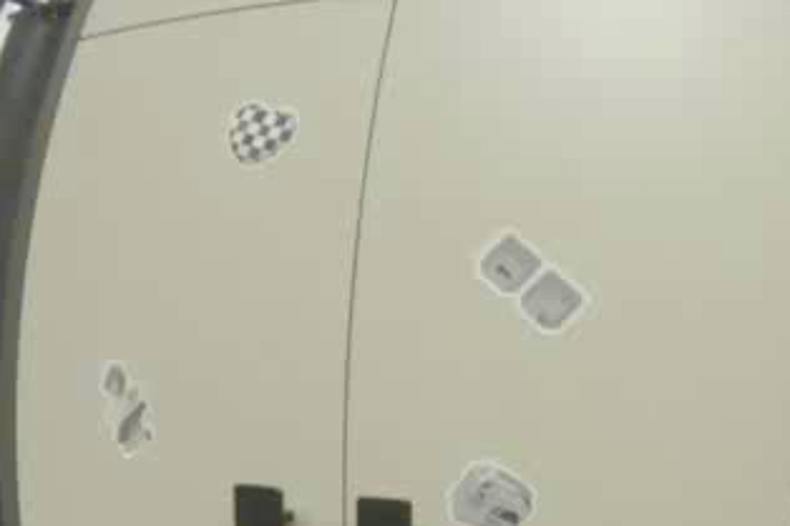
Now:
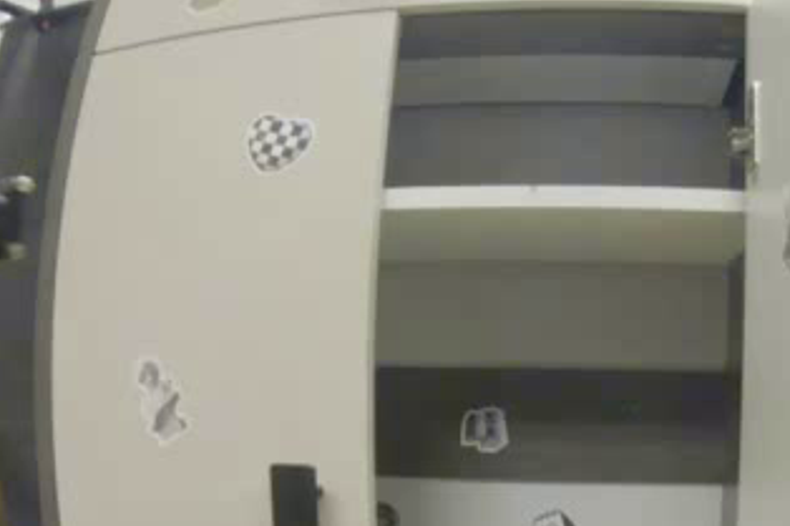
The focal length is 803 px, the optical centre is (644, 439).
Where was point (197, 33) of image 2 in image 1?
[185, 17]
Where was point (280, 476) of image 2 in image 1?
[245, 498]
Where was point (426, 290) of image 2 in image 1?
hidden
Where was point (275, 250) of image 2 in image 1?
[251, 249]
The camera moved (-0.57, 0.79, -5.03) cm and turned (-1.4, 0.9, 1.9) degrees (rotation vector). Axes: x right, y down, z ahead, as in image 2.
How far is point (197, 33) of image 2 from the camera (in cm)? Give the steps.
In image 1: (185, 17)
Lens distortion: too large to triangulate
Estimated depth: about 45.4 cm
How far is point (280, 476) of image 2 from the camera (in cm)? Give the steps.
In image 1: (245, 498)
Lens distortion: too large to triangulate
Estimated depth: about 44.8 cm
